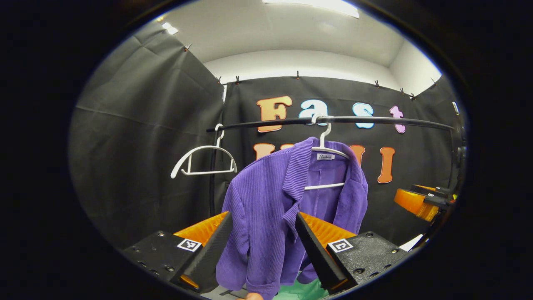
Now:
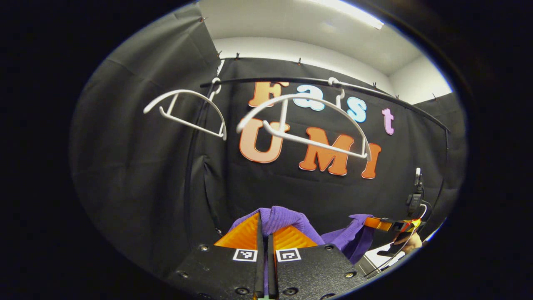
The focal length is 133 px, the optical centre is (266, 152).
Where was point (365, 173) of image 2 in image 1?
[381, 177]
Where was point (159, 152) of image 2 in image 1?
[184, 185]
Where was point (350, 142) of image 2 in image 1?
[361, 151]
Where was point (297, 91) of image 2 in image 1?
[301, 108]
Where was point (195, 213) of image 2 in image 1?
hidden
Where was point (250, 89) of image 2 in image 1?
[257, 113]
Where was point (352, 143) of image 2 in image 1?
[363, 152]
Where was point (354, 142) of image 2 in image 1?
[365, 150]
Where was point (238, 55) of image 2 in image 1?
[238, 78]
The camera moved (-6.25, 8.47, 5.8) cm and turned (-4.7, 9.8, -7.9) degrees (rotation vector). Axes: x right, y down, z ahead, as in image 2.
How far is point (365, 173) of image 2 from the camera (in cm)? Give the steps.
Same point in image 1: (381, 177)
Lens distortion: too large to triangulate
Estimated depth ≈ 78.1 cm
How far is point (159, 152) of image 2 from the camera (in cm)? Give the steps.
Same point in image 1: (184, 185)
Lens distortion: too large to triangulate
Estimated depth ≈ 45.6 cm
